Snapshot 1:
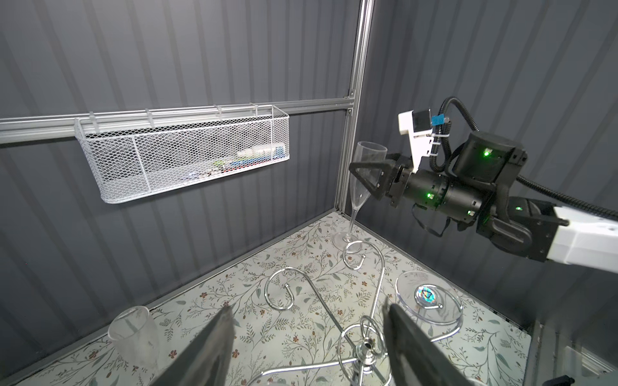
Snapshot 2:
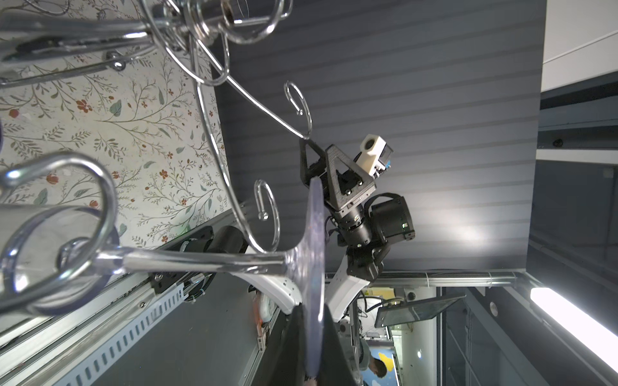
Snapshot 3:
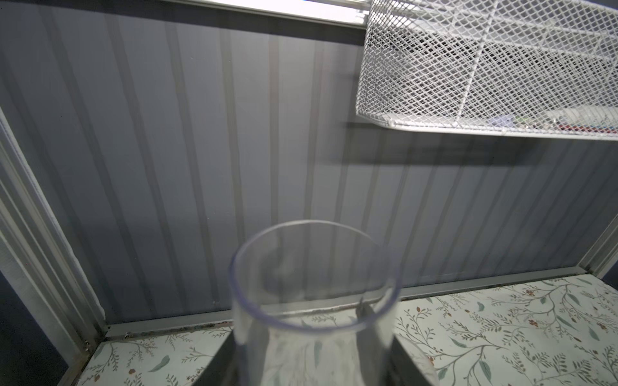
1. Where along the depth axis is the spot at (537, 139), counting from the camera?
roughly 39.8 centimeters
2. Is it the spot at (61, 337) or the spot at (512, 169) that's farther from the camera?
the spot at (512, 169)
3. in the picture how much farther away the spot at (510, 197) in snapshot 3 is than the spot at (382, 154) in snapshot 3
roughly 9.6 centimeters
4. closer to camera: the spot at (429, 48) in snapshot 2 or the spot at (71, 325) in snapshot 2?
the spot at (71, 325) in snapshot 2
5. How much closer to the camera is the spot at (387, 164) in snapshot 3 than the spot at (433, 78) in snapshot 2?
26.6 centimeters
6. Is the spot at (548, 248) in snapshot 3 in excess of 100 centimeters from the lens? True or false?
false
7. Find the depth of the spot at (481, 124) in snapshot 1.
roughly 58.1 centimeters
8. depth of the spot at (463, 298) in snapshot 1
roughly 65.6 centimeters
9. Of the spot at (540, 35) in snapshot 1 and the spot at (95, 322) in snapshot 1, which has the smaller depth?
the spot at (540, 35) in snapshot 1
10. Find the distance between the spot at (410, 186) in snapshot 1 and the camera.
roughly 35.2 centimeters
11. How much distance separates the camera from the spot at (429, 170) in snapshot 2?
roughly 68.0 centimeters
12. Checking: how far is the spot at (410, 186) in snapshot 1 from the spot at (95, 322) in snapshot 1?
roughly 79.5 centimeters
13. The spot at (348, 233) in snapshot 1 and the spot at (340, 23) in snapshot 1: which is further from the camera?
the spot at (348, 233) in snapshot 1
